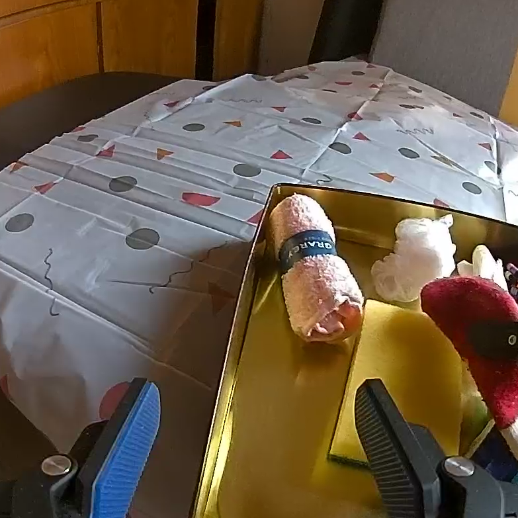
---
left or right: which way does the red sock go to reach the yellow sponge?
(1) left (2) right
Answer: (1) left
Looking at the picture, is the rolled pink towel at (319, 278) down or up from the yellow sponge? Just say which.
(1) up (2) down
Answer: (1) up
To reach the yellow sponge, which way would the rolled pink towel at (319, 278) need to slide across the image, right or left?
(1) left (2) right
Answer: (2) right
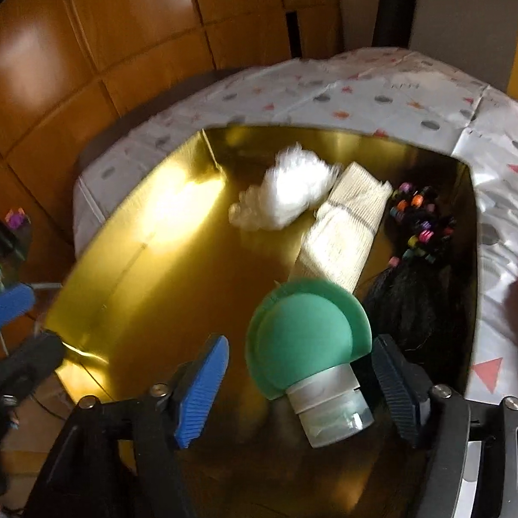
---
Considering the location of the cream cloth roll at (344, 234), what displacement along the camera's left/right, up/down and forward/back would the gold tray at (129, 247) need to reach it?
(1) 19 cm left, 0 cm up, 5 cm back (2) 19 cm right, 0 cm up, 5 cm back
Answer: (2) 19 cm right, 0 cm up, 5 cm back
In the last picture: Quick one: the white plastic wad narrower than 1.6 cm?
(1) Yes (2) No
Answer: (2) No
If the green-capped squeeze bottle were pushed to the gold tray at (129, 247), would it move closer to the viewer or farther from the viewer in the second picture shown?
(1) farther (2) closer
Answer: (1) farther
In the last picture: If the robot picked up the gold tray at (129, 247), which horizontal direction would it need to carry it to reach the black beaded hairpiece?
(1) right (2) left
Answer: (1) right
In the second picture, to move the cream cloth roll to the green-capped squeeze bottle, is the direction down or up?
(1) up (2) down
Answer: (2) down
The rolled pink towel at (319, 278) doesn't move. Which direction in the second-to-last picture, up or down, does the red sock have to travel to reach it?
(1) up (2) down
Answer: (1) up
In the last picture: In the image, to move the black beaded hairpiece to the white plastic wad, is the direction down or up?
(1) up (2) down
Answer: (1) up
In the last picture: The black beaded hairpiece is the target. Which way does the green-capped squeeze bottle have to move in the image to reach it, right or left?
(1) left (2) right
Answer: (2) right
